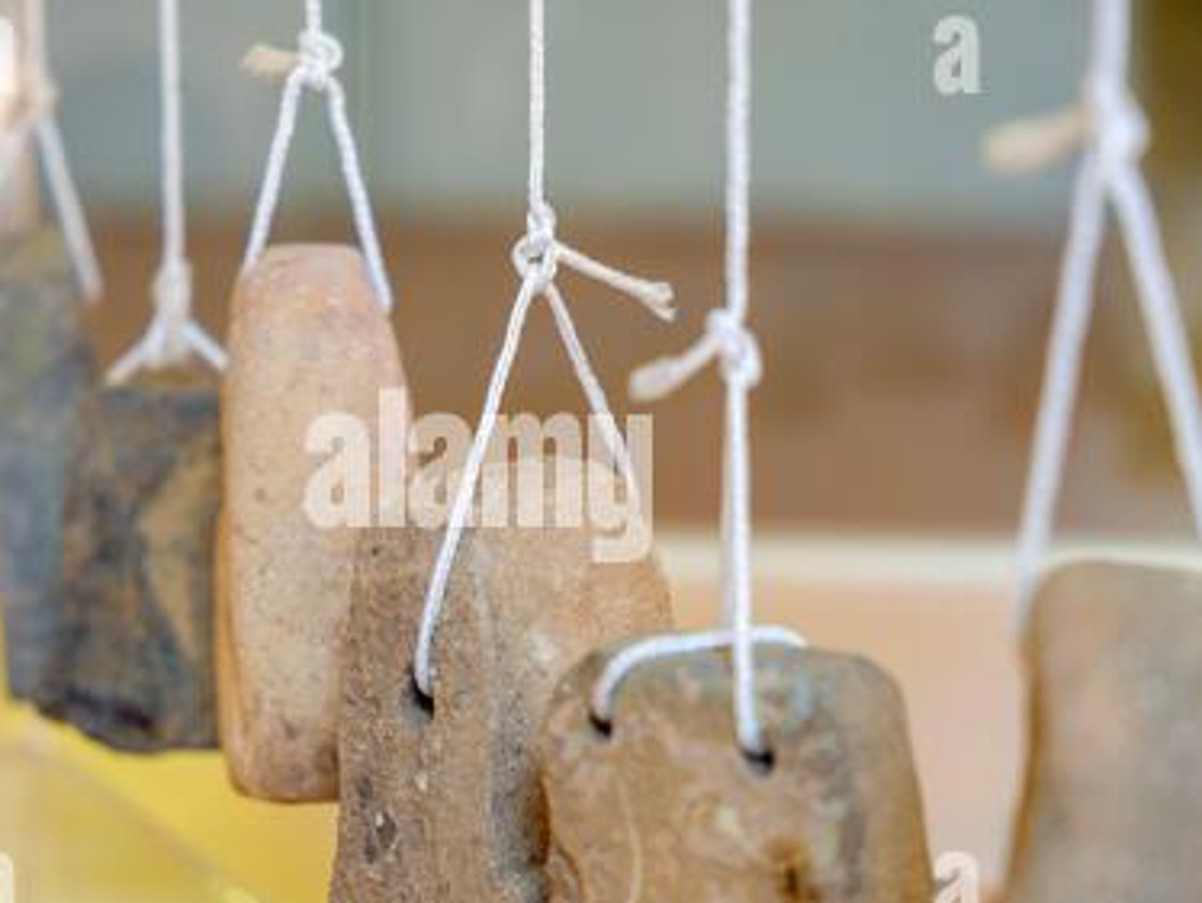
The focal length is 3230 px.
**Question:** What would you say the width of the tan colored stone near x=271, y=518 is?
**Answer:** About 3.3 cm.

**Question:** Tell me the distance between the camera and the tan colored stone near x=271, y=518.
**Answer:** About 61.9 cm.

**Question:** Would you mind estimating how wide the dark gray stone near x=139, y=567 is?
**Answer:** About 3.1 cm.

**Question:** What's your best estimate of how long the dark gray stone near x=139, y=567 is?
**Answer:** About 8.0 cm.

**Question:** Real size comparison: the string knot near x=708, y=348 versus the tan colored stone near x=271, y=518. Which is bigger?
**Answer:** The tan colored stone.

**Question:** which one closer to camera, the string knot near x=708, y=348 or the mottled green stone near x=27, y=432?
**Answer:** The string knot.

